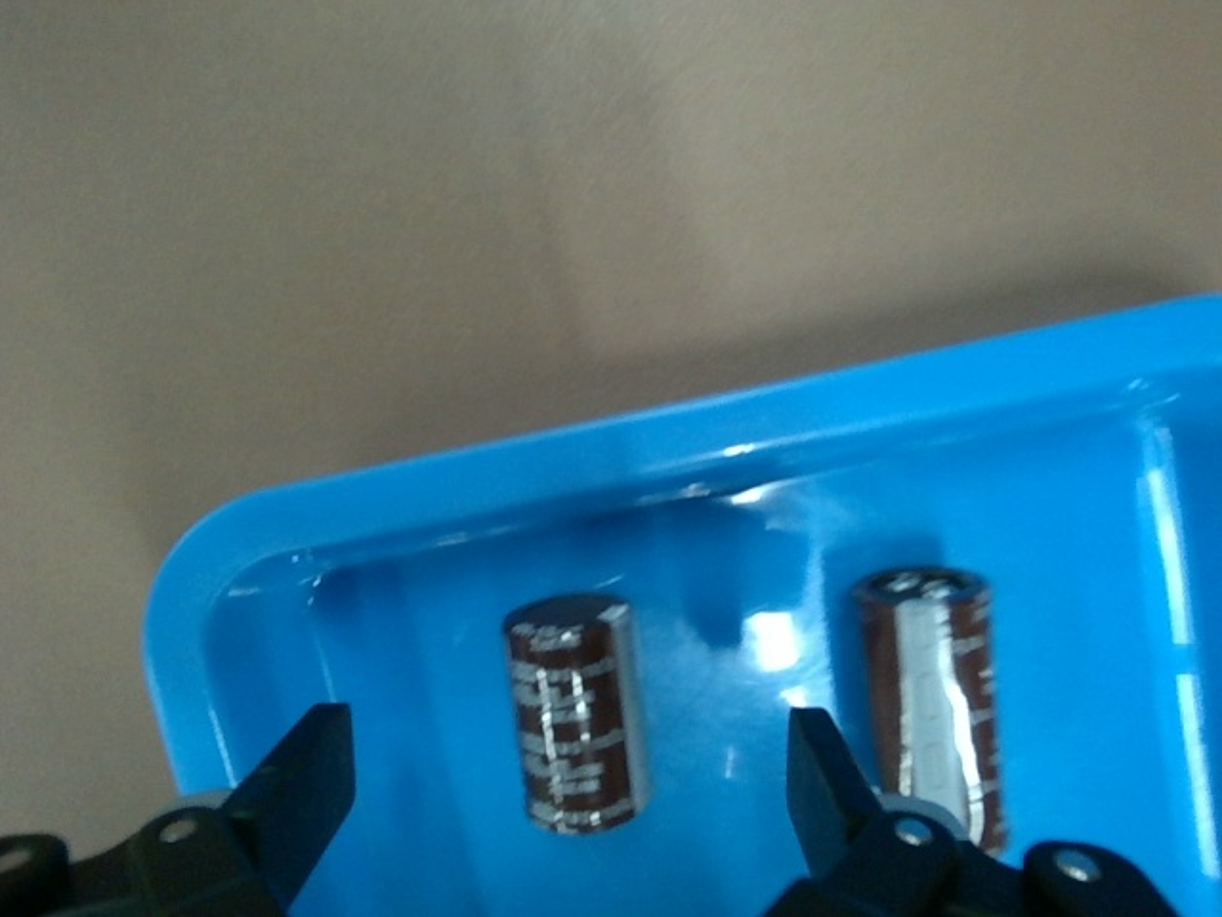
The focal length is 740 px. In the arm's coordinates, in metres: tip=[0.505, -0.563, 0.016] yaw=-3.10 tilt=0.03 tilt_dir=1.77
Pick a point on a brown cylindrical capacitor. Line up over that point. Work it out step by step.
Brown cylindrical capacitor: at (569, 640)
Spot straight below the gripper: (570, 746)
Gap right in the image ≈ 0.000 m
Gap up in the image ≈ 0.027 m
Image right, in the arm's axes = (cos(yaw), sin(yaw)) = (cos(-3.10), sin(-3.10)) = (-0.999, -0.042)
Image up, in the arm's axes = (-sin(yaw), cos(yaw)) = (0.042, -0.999)
Move = gap right × image right + gap up × image up = 0.000 × (-0.999, -0.042) + 0.027 × (0.042, -0.999) = (0.001, -0.027) m
New position = tip + move = (0.505, -0.563) + (0.001, -0.027) = (0.506, -0.590) m
Length of the move = √(0.001² + (-0.027)²) = 0.027 m
Lined up to begin with (within 0.02 m)? 0.027 ≥ 0.02, so no
